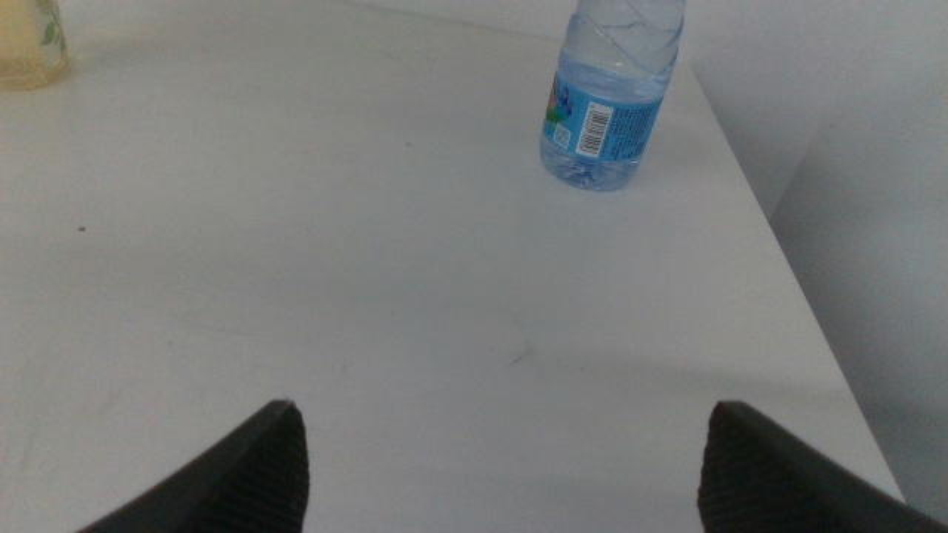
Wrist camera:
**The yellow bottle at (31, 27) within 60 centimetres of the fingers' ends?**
Yes

